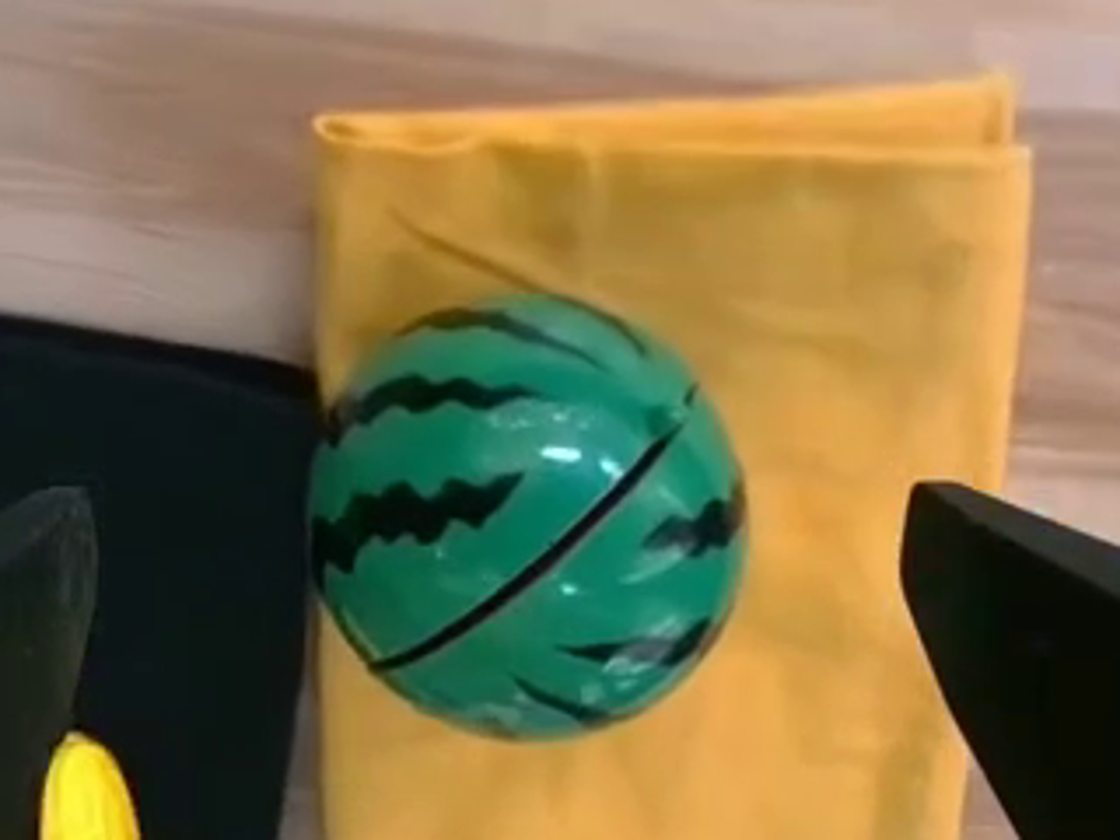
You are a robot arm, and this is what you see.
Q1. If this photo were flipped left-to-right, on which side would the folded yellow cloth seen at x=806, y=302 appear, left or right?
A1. Left.

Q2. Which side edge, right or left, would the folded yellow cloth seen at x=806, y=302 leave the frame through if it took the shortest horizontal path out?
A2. Right.

